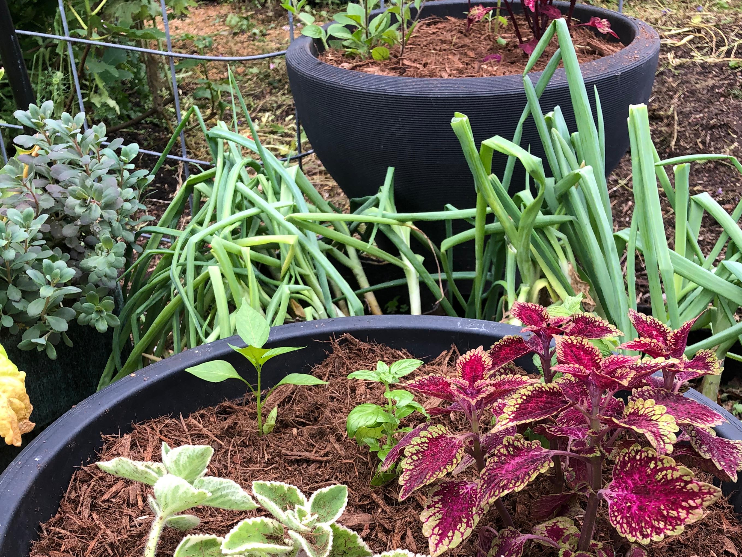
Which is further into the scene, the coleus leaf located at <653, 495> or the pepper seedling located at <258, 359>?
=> The pepper seedling
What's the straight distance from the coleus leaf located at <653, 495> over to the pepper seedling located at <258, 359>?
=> 43cm
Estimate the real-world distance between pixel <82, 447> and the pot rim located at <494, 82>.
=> 79cm
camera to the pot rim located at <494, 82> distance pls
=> 164cm
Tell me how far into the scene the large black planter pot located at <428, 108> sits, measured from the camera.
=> 164cm
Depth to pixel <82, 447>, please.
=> 114cm
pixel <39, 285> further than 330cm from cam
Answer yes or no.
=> No
